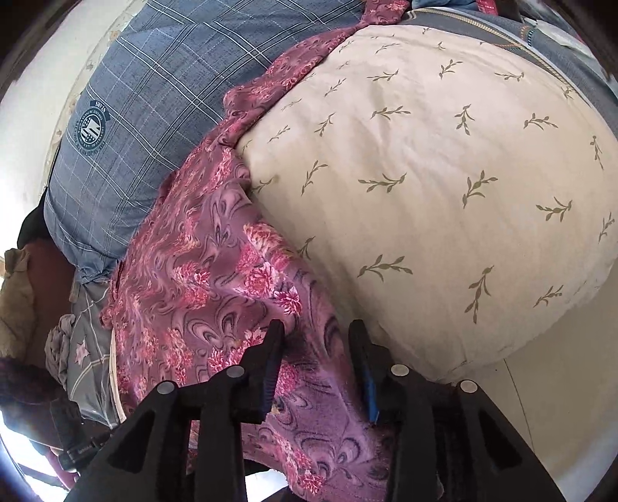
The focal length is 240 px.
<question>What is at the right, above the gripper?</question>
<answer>Cream fabric with leafy sprigs</answer>
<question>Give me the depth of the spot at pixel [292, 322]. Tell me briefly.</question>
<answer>About 115mm.</answer>
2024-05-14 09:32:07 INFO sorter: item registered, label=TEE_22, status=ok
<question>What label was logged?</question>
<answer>The logged label is TEE_22.</answer>
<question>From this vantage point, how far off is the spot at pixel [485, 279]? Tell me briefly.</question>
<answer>Depth: 84mm.</answer>
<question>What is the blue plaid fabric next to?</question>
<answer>The blue plaid fabric is next to the purple floral cloth.</answer>
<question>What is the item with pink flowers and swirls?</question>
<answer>A purple floral cloth</answer>
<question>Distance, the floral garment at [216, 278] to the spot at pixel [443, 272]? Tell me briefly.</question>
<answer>Looks like 147mm.</answer>
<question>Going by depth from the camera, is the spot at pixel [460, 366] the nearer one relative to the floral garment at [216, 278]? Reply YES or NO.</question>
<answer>YES</answer>
